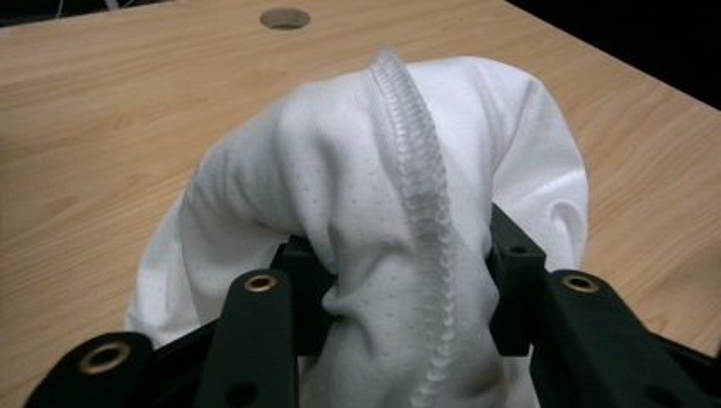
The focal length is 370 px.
measured distance the cloth at (366,196) to point (417,337) ... 3 cm.
point (252,255) distance from lens ... 10 cm.
the cloth at (366,196) range from camera ... 7 cm.
estimated depth of point (684,201) ... 24 cm.
viewer distance to point (417,337) ... 7 cm.
camera-to-point (228,320) distance ... 6 cm.
depth of point (187,390) ... 6 cm.
camera-to-point (201,43) distance ... 32 cm.
